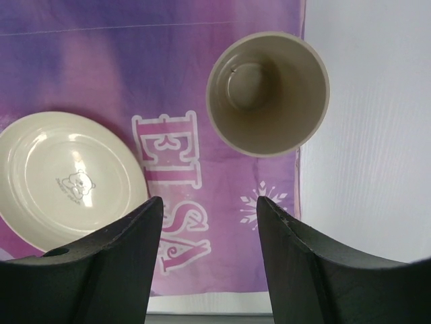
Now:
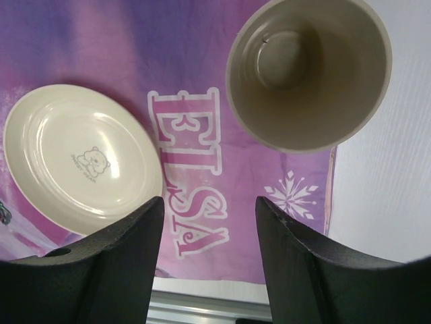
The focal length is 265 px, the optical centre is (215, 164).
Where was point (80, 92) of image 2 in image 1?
[68, 118]
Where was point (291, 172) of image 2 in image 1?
[263, 182]
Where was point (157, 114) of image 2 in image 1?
[141, 136]
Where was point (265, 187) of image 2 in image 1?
[241, 198]
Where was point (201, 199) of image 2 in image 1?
[184, 213]
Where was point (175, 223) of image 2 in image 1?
hidden
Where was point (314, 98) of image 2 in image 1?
[277, 116]
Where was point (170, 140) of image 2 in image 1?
[153, 159]
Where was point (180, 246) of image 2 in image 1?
[164, 261]
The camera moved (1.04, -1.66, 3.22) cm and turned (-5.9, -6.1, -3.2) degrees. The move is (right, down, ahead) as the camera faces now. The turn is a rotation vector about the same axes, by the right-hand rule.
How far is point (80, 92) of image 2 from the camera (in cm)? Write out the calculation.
Match in image 1: (68, 118)
Lens distortion: small
Corrected for the turn = (68, 118) rotated by (5.9, 6.1, 3.2) degrees = (103, 85)
Parallax in x = 103 − 80 = 23 px
Pixels from centre = 103 − 215 = -112 px
Depth = (focal length × move right − pixels from centre × move ahead) / parallax = (265 × 1.04 − (-112) × 3.22) / 23 = (275.6 − (-360.64)) / 23 = 636.24 / 23 = 27.7 cm
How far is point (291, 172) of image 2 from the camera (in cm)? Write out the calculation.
Match in image 1: (263, 182)
Lens distortion: small
Corrected for the turn = (263, 182) rotated by (5.9, 6.1, 3.2) degrees = (292, 158)
Parallax in y = 158 − 172 = -14 px
Pixels from centre = 158 − 164 = -6 px
Depth = (focal length × move down − pixels from centre × move ahead) / parallax = (265 × (-1.66) − (-6) × 3.22) / (-14) = (-439.9 − (-19.32)) / (-14) = -420.58 / (-14) = 30.0 cm
